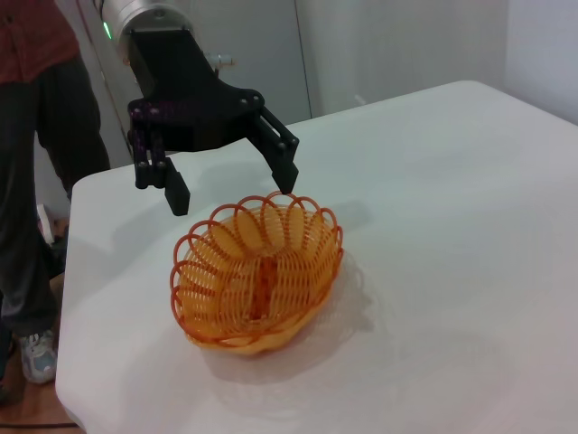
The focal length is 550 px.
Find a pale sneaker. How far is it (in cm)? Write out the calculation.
Position in the image: (36, 357)
Edge pixels: (34, 333), (44, 383)
Apparent size = sqrt((44 - 34)**2 + (383 - 333)**2) = 51 px
Physical size ~ 13.8 cm
Distance from the camera = focal length * physical size / apparent size = 550 * 13.8 / 51 = 148.8 cm
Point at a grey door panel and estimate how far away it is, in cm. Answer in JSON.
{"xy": [257, 54], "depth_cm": 194.7}
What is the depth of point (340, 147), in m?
0.71
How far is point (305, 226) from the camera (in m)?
0.46
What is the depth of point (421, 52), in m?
1.05
